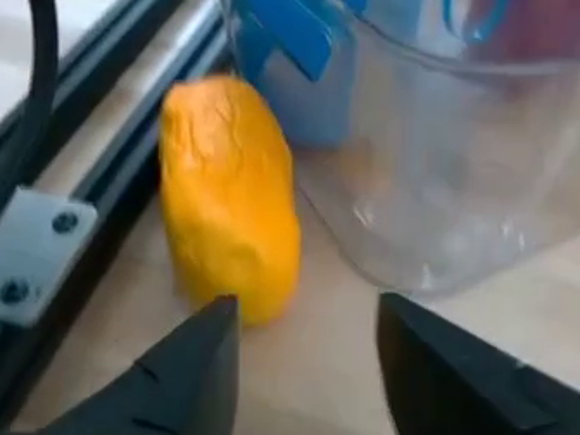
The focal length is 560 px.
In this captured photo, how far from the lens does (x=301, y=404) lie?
181 mm

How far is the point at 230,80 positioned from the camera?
8.45 inches

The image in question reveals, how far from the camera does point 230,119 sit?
19.6 cm

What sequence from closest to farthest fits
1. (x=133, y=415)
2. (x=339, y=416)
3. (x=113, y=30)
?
1. (x=133, y=415)
2. (x=339, y=416)
3. (x=113, y=30)

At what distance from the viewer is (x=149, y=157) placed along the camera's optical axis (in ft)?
0.736

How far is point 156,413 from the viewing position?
6.1 cm

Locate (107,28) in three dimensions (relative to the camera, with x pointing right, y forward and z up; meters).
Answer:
(-0.095, 0.286, 0.099)

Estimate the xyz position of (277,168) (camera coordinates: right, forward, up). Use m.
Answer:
(-0.005, 0.191, 0.017)

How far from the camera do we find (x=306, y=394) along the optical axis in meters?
0.183

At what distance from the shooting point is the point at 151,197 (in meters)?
0.232

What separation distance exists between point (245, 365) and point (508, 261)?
0.107m

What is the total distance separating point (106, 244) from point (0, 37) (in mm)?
193

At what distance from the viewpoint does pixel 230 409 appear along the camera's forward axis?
91 mm

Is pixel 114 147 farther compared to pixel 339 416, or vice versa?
pixel 114 147

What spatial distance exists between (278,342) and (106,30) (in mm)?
190

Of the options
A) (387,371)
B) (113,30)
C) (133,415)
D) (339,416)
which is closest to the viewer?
(133,415)

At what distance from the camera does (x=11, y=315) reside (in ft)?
0.563

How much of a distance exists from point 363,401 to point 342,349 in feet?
0.063

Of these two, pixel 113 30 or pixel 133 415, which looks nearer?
pixel 133 415

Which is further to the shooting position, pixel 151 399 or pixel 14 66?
pixel 14 66

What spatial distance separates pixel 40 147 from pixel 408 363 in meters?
0.206

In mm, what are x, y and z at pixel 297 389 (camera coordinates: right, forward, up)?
(2, 184, -57)

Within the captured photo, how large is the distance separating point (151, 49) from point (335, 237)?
163 millimetres
